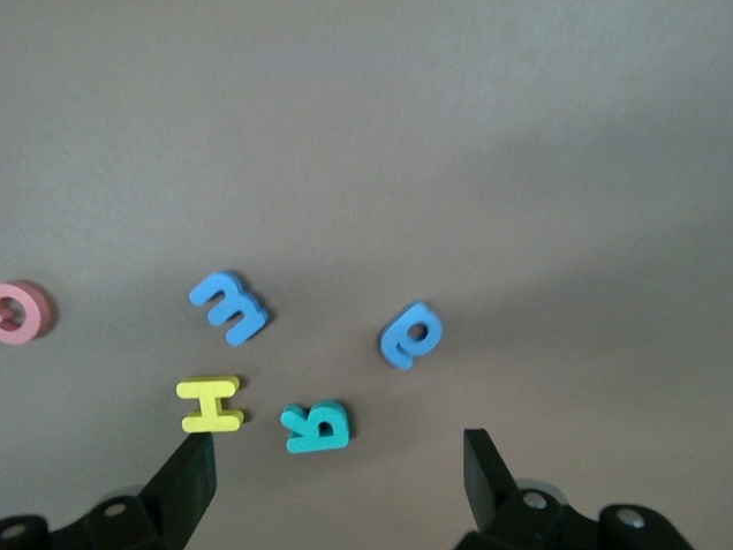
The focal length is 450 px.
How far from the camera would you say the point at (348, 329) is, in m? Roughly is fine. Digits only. 0.23
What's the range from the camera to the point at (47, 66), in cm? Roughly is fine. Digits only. 21
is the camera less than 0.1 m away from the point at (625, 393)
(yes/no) No
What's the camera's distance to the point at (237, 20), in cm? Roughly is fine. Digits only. 20
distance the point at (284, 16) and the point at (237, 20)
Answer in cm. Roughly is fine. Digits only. 2
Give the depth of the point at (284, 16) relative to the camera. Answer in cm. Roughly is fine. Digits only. 20
